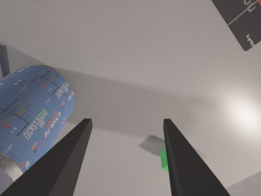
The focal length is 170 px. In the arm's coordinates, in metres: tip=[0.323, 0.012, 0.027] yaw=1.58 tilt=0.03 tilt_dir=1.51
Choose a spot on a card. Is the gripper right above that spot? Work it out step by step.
Card: pixel (249, 6)
Spot straight below the gripper: (130, 80)
Offset right in the image ≈ 0.117 m
Offset up in the image ≈ 0.079 m
Image right, in the arm's axes = (cos(yaw), sin(yaw)) = (cos(1.58), sin(1.58)) = (-0.009, 1.000)
Image up, in the arm's axes = (-sin(yaw), cos(yaw)) = (-1.000, -0.009)
Move = offset right · image right + offset up · image up = 0.117 · (-0.009, 1.000) + 0.079 · (-1.000, -0.009) = (-0.080, 0.116) m
Target = tip + move = (0.323, 0.012) + (-0.080, 0.116) = (0.243, 0.128) m
Distance to move = √((-0.080)² + 0.116²) = 0.141 m
Lined up (within 0.02 m)? 0.141 ≥ 0.02, so no
